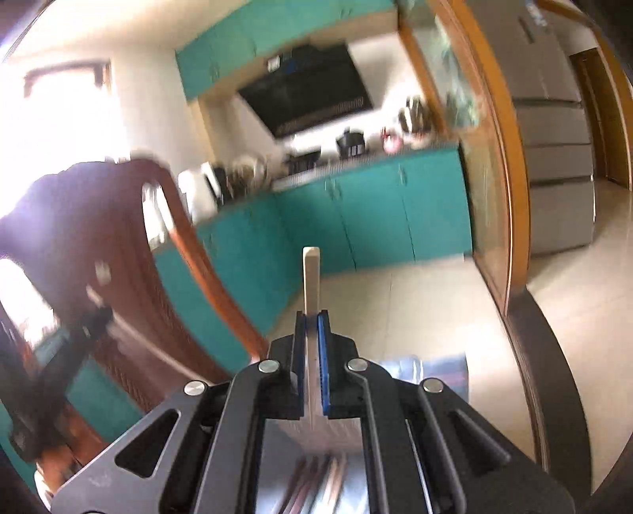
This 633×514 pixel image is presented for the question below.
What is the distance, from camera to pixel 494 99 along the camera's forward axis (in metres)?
0.547

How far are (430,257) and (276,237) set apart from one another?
41.83 inches

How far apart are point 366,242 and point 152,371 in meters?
1.501

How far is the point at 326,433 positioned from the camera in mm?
295

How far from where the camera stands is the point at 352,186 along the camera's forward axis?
1486 mm

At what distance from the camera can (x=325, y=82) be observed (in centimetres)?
145.0

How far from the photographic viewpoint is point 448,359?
392mm

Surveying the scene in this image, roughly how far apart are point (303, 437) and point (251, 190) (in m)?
1.611

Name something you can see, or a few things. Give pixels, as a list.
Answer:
- pale strip [311,276]

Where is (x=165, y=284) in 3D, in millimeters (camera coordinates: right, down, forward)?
(-590, 109, 849)

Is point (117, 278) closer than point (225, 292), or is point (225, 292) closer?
point (117, 278)

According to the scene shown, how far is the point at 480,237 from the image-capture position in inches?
48.03

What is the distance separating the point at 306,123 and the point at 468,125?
4.115 ft

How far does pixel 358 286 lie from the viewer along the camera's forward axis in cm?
163.6

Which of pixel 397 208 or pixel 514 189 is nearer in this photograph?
pixel 514 189

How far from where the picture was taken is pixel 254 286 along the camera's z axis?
1.369 m

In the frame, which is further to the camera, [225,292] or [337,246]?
[337,246]

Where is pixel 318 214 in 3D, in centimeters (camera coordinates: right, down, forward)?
(3.8, -28.8, 164.2)
